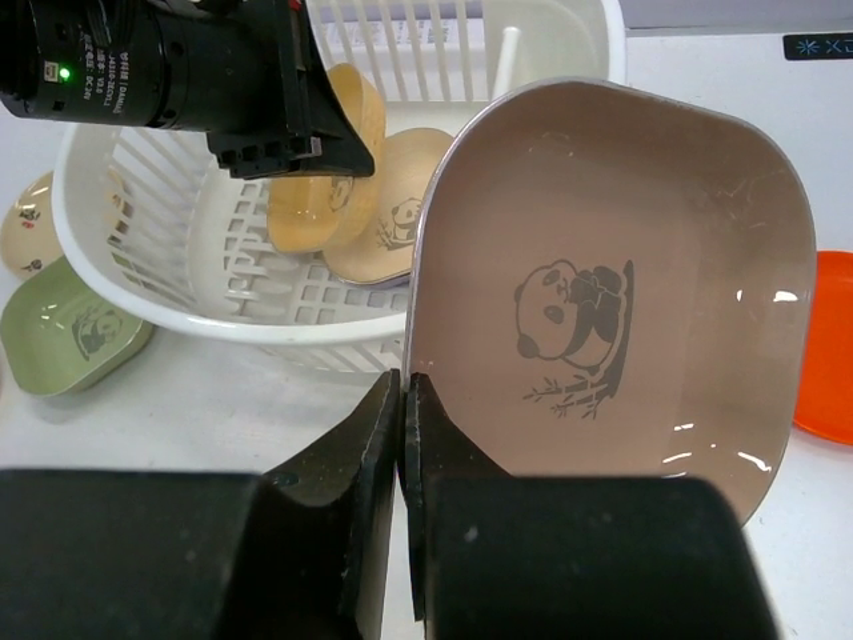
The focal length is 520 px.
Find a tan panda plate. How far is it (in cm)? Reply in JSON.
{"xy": [377, 259], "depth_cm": 44.9}
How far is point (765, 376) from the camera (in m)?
0.192
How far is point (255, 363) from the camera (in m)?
0.474
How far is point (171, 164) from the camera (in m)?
0.487
